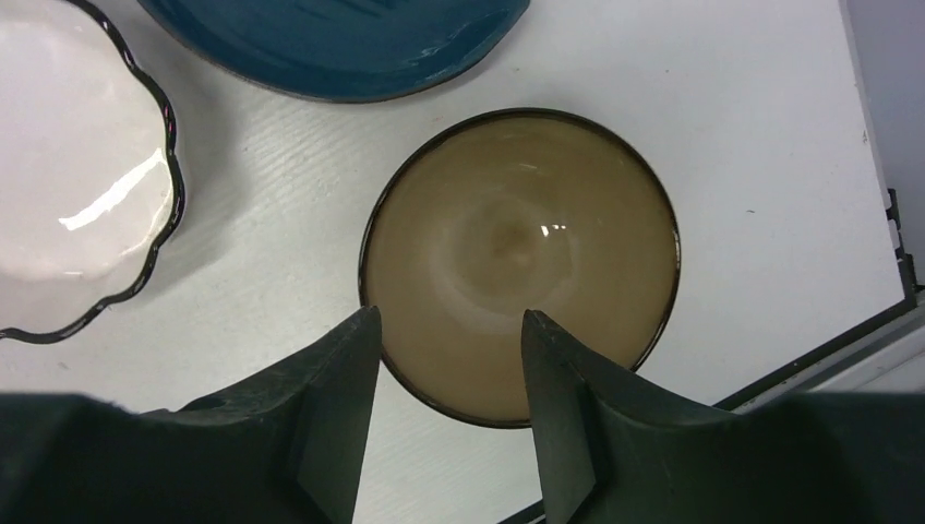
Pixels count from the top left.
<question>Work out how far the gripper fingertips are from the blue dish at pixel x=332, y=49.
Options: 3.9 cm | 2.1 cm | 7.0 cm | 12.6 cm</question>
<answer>12.6 cm</answer>
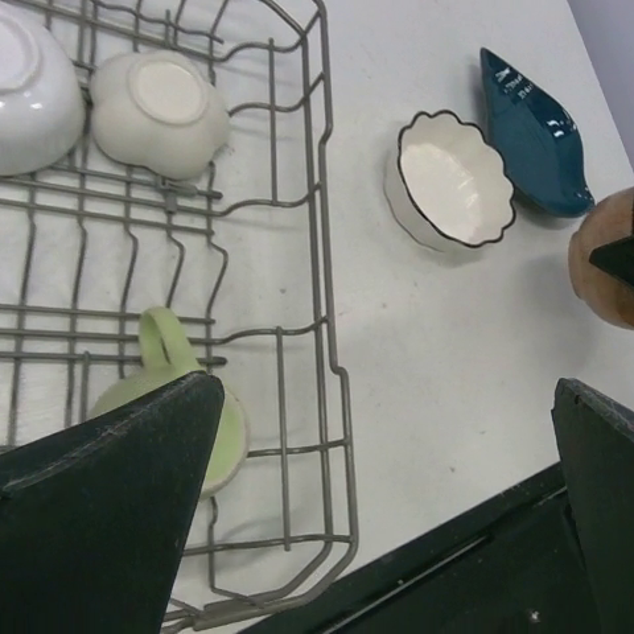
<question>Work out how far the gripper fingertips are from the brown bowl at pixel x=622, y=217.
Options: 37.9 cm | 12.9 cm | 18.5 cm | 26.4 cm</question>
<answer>37.9 cm</answer>
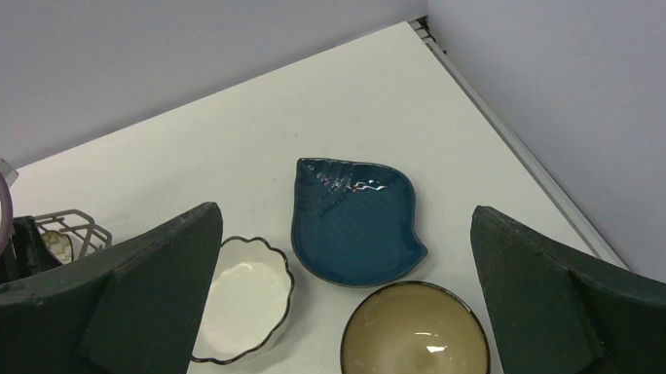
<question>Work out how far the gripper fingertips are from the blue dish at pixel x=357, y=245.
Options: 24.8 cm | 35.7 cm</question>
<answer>35.7 cm</answer>
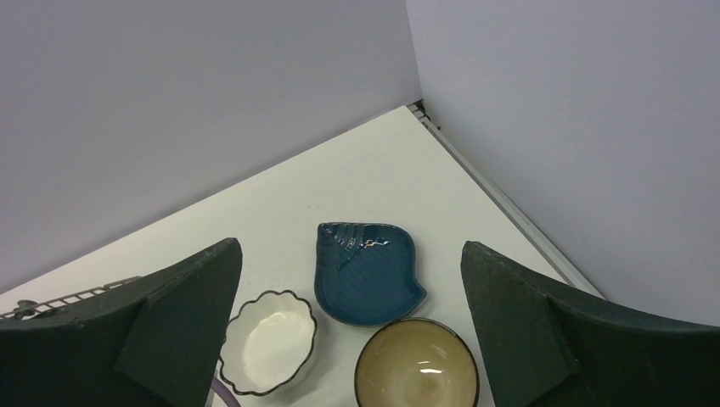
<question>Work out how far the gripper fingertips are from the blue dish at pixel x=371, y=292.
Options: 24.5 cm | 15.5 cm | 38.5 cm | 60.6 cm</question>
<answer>38.5 cm</answer>
